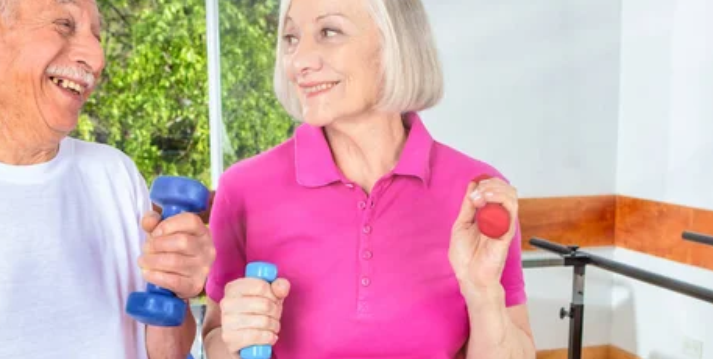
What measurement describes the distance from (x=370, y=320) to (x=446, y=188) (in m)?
0.27

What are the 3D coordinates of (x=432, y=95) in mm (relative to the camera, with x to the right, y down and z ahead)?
(130, -143, 1382)

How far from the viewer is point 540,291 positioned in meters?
4.29

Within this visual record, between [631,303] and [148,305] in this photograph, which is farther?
[631,303]

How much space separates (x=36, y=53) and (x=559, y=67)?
3.49 meters

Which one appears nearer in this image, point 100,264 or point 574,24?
point 100,264

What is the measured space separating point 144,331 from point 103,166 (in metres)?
0.26

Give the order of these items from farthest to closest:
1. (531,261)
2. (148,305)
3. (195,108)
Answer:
(195,108) → (531,261) → (148,305)

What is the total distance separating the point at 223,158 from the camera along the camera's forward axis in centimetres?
398

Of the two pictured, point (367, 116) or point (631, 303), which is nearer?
point (367, 116)

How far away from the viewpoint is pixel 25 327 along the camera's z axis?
107 centimetres

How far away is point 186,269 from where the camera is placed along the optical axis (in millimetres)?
1080

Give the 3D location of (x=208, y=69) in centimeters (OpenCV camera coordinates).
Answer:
(-72, -53, 390)

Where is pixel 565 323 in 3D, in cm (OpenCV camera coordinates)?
(111, 77, 435)

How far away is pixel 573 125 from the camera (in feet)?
14.1

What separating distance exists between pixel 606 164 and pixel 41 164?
12.2 ft

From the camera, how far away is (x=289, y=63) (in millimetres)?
1313

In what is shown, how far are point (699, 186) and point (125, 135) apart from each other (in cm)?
277

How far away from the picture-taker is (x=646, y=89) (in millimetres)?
4206

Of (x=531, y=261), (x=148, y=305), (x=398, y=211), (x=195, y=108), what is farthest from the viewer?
(x=195, y=108)

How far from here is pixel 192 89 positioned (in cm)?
395

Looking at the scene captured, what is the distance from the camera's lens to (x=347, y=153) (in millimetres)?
1378

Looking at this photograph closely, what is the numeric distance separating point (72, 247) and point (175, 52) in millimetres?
2903
